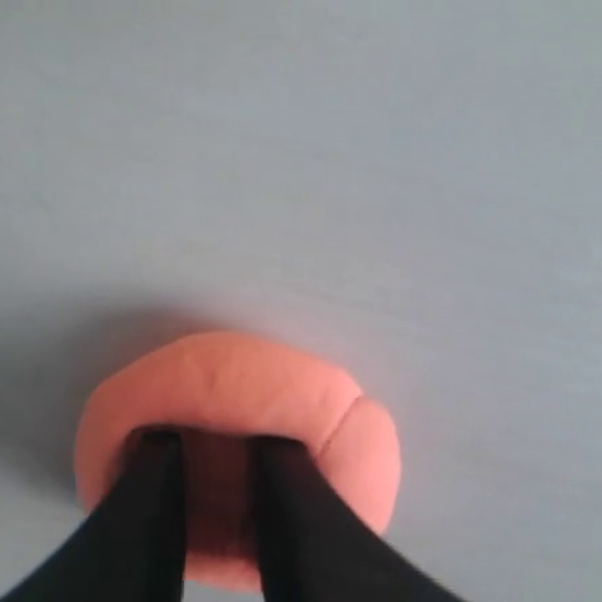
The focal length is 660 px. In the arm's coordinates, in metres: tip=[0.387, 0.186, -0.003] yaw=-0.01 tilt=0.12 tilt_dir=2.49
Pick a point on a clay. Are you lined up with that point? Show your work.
Clay: pixel (231, 378)
Spot straight below the gripper: (224, 481)
Gap right in the image ≈ 0.001 m
Gap up in the image ≈ 0.021 m
Image right, in the arm's axes = (cos(yaw), sin(yaw)) = (cos(-0.01), sin(-0.01)) = (1.000, -0.010)
Image up, in the arm's axes = (-sin(yaw), cos(yaw)) = (0.010, 1.000)
Move = gap right · image right + gap up · image up = 0.001 · (1.000, -0.010) + 0.021 · (0.010, 1.000) = (0.001, 0.021) m
Target = tip + move = (0.387, 0.186) + (0.001, 0.021) = (0.388, 0.207) m
Distance to move = √(0.001² + 0.021²) = 0.021 m
Lined up (within 0.02 m)? 0.021 ≥ 0.02, so no
